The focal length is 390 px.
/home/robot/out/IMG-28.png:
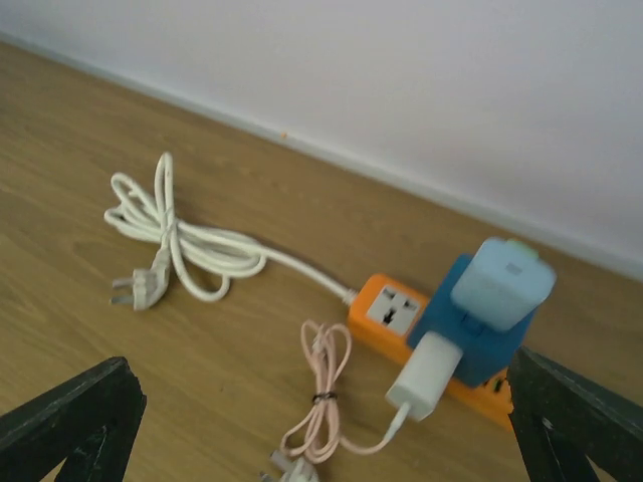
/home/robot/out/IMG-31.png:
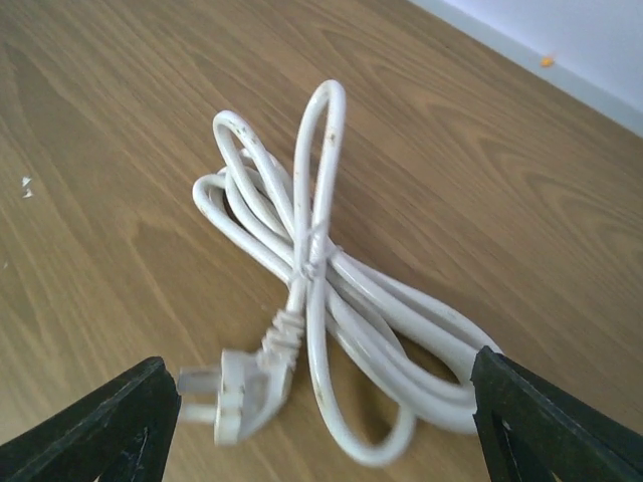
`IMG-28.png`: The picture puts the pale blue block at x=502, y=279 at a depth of 208 millimetres.
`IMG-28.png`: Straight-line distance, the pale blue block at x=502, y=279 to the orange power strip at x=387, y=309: 119 millimetres.
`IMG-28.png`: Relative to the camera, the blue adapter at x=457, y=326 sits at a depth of 244 millimetres.
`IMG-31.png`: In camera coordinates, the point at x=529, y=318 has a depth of 176 millimetres.
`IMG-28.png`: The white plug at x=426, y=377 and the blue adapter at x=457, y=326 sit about 36 millimetres from each other.
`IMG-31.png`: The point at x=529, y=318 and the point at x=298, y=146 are 131 millimetres apart.
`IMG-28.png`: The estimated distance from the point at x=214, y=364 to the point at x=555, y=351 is 284 millimetres.
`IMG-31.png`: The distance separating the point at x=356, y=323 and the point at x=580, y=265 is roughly 113 millimetres.
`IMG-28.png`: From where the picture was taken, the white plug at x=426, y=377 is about 239 millimetres away.
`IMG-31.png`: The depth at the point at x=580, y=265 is 184 millimetres.
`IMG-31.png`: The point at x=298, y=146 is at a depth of 183 millimetres.
